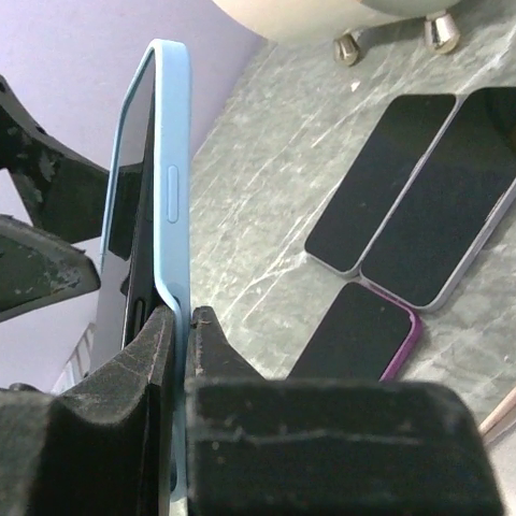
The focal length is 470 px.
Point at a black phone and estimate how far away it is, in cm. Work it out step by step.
Position in the image: (412, 123)
Opposite edges: (325, 266), (428, 95)
Size in the image = sqrt((428 - 325)^2 + (266 - 95)^2) = 200 px
True size ≈ 14.5 cm
Depth = focal length * true size / size in the image = 470 * 14.5 / 200 = 34.1 cm
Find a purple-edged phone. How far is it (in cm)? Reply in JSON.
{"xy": [364, 338], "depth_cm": 28.9}
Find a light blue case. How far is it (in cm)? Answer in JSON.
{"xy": [169, 53], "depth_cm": 14.9}
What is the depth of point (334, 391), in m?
0.034
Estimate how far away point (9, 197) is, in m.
0.690
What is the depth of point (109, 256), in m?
0.194
